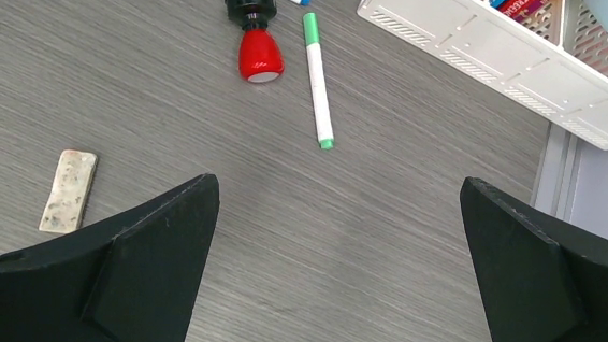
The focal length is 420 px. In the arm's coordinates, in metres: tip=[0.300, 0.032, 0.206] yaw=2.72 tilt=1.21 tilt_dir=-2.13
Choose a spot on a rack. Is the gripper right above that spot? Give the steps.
Rack: at (556, 63)
Spot straight below the gripper: (254, 229)
Offset right in the picture ≈ 0.243 m
Offset up in the picture ≈ 0.147 m
Picture right, in the arm's axes = (cos(yaw), sin(yaw)) = (cos(2.72), sin(2.72)) = (-0.912, 0.409)
Picture up, in the arm's axes = (-sin(yaw), cos(yaw)) = (-0.409, -0.912)
Move = offset right · picture right + offset up · picture up = 0.243 · (-0.912, 0.409) + 0.147 · (-0.409, -0.912) = (-0.282, -0.035) m
Goal = tip + move = (0.300, 0.032) + (-0.282, -0.035) = (0.018, -0.003) m
Distance to move = √((-0.282)² + (-0.035)²) = 0.284 m
Lined up (within 0.02 m)? 0.284 ≥ 0.02, so no
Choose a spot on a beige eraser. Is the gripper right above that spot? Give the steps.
Beige eraser: at (75, 171)
Spot straight below the gripper: (254, 229)
Offset right in the picture ≈ -0.123 m
Offset up in the picture ≈ 0.032 m
Picture right, in the arm's axes = (cos(yaw), sin(yaw)) = (cos(2.72), sin(2.72)) = (-0.912, 0.409)
Picture up, in the arm's axes = (-sin(yaw), cos(yaw)) = (-0.409, -0.912)
Move = offset right · picture right + offset up · picture up = -0.123 · (-0.912, 0.409) + 0.032 · (-0.409, -0.912) = (0.099, -0.079) m
Goal = tip + move = (0.300, 0.032) + (0.099, -0.079) = (0.399, -0.047) m
Distance to move = √(0.099² + (-0.079)²) = 0.127 m
Lined up (within 0.02 m)? 0.127 ≥ 0.02, so no
